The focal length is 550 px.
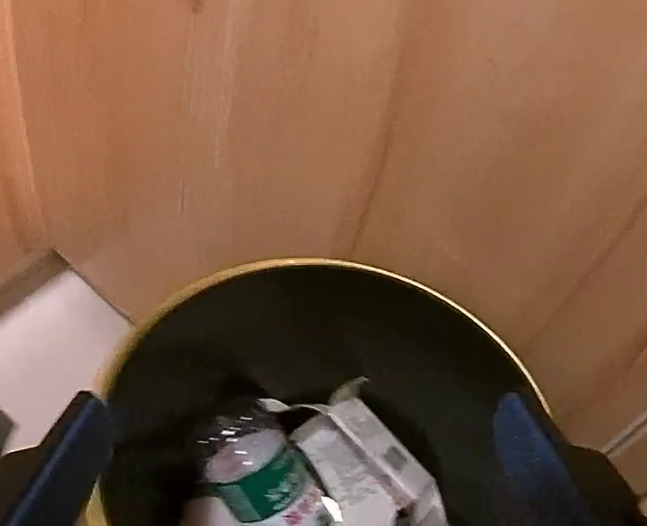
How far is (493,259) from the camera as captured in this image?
1.071 feet

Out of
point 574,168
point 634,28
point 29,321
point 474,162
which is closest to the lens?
point 634,28

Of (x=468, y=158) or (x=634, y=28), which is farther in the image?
(x=468, y=158)

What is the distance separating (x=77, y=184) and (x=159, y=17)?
299mm

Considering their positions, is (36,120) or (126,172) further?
(36,120)

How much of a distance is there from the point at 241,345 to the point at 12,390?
49.5cm

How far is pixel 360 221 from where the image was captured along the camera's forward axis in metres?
0.376

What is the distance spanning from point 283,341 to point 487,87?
19.7 cm

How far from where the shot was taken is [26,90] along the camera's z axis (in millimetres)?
556

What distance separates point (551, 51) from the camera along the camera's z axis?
239 millimetres

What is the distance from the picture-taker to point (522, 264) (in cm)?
31.5

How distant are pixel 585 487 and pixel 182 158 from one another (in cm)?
43.5

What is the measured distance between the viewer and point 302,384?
0.373m

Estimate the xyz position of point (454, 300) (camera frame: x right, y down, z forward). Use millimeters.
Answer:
(88, 26, 363)

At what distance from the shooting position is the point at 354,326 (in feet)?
1.168

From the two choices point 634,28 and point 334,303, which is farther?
point 334,303

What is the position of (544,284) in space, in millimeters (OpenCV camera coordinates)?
(134, 13, 312)

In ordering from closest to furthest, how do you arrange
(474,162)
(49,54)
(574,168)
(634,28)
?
(634,28) < (574,168) < (474,162) < (49,54)

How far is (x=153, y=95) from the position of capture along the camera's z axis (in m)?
0.432

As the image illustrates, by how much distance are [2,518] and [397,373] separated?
1.063ft

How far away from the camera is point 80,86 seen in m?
0.491

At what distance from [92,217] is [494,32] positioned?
1.734 feet

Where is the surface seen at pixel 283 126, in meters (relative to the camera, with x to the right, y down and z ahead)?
(-0.027, -0.094, 0.370)
